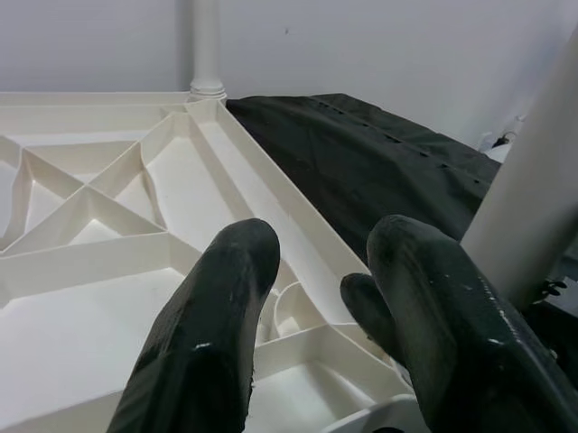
**Question:** Estimate the distance from the camera to point (330, 325).
**Answer:** About 190 mm.

**Question:** Which is closer: point (107, 119), point (323, 317)?
**Answer:** Point (323, 317).

**Question:** what is distance of point (159, 321) to the camera
**Answer:** About 65 mm.

